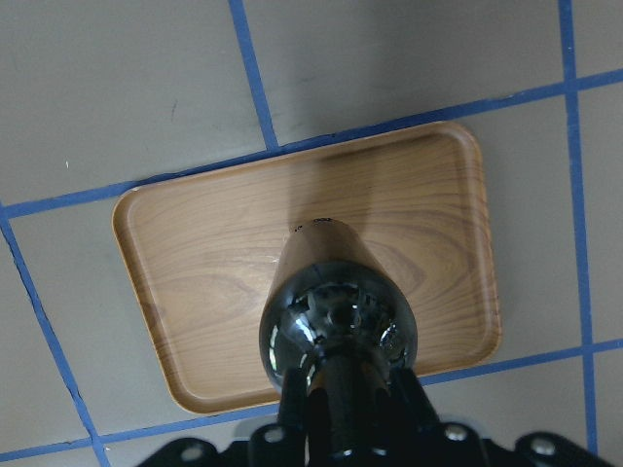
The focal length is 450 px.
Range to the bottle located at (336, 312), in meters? 0.182
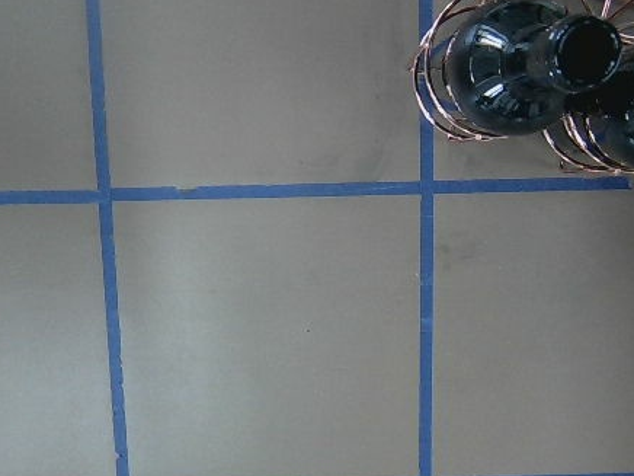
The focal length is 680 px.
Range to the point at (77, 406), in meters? 0.538
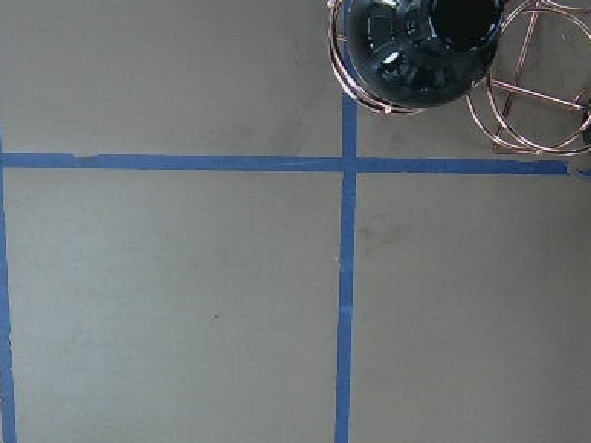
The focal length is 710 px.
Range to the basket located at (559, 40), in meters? 0.485
